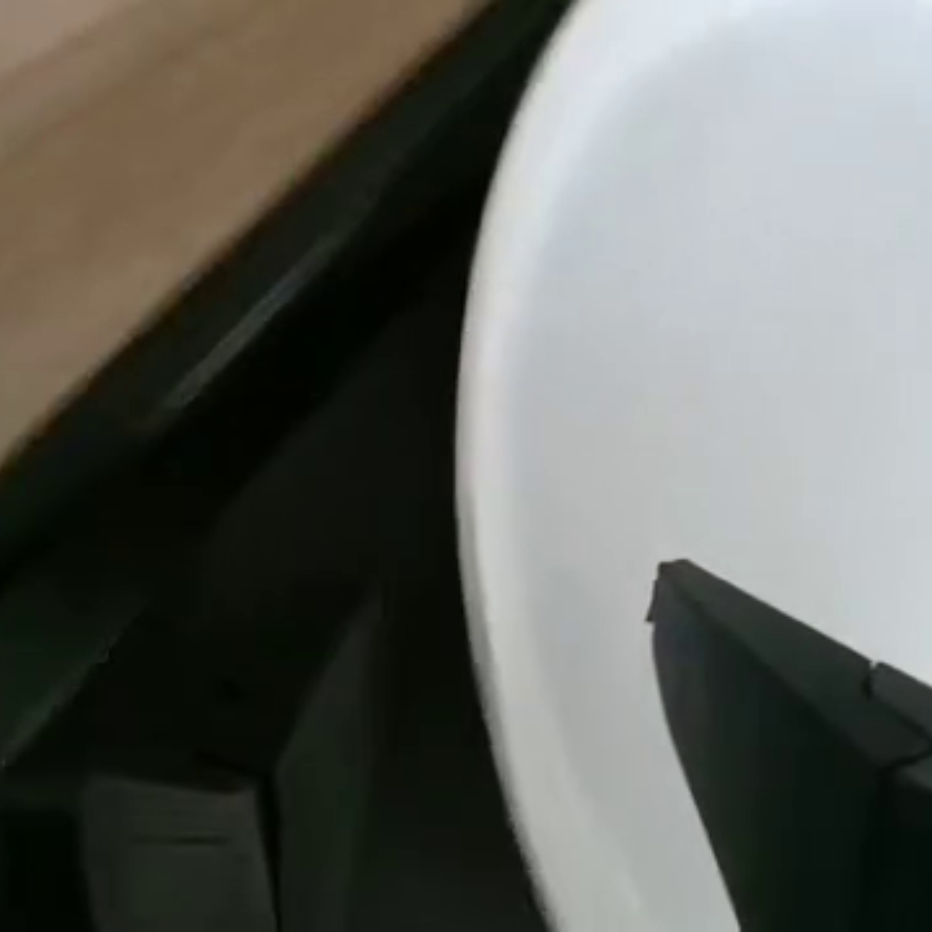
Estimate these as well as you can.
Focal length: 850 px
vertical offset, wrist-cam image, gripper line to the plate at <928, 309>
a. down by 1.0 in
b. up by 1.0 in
b

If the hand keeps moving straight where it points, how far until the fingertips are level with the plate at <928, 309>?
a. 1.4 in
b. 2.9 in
b

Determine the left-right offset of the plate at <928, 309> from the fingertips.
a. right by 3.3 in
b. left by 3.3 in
a

